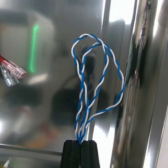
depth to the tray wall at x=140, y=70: 0.128 m
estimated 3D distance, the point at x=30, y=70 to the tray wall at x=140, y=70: 0.106 m
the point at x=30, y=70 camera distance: 0.137 m
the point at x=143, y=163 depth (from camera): 0.121 m
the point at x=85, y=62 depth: 0.136 m
